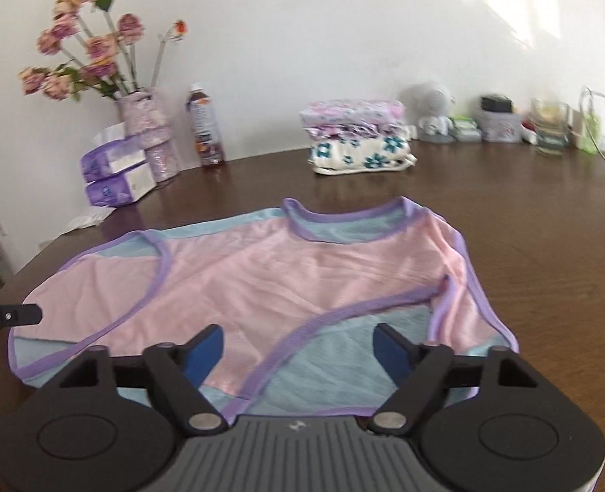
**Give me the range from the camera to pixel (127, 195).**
Maybe 59.3 cm.

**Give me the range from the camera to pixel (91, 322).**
Maybe 25.9 cm.

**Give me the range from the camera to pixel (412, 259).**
Maybe 24.5 cm.

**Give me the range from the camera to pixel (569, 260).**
Maybe 21.5 cm.

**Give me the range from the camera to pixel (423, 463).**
Maybe 4.2 cm.

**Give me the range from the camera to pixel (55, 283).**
Maybe 34.8 cm.

